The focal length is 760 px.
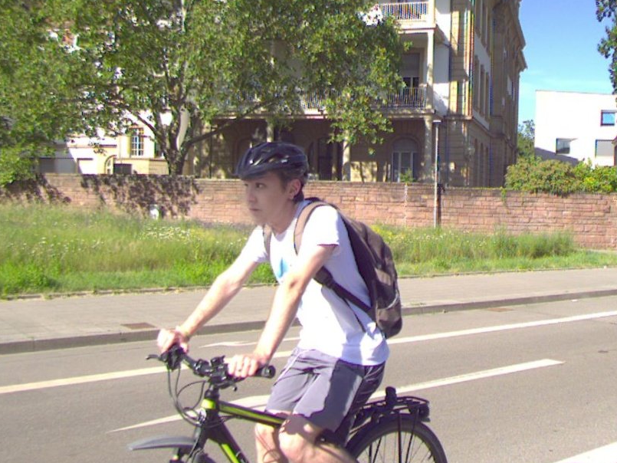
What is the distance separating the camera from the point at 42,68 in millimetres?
28275

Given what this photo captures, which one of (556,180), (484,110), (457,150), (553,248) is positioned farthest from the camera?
(484,110)

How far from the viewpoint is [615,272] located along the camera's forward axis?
1824 cm

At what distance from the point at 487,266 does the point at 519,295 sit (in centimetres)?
406

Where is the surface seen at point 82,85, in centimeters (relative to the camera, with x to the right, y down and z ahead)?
(-973, -612, 3389)

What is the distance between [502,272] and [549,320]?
6.08m

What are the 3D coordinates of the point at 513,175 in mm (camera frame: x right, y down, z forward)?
(8271, -2154, 29842)

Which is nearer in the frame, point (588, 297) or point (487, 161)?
point (588, 297)

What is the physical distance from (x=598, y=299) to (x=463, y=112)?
28.2 metres

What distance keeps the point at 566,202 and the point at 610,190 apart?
1913mm

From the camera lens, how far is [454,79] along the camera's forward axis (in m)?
41.3

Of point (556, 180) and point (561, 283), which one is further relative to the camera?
point (556, 180)

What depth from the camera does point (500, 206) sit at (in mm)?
29226

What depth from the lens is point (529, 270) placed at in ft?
57.7

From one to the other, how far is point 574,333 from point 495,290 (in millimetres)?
4149

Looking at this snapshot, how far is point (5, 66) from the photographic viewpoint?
32.0 metres

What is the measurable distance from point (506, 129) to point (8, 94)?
122 feet

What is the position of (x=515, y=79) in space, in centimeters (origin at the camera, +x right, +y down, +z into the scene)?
(1723, -1209, 6155)

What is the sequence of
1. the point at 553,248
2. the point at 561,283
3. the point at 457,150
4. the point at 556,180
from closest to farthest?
the point at 561,283 → the point at 553,248 → the point at 556,180 → the point at 457,150

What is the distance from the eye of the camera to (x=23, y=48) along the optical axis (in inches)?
1242

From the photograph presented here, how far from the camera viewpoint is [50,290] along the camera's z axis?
38.7 ft

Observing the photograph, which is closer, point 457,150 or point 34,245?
point 34,245

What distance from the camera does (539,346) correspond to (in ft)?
29.1
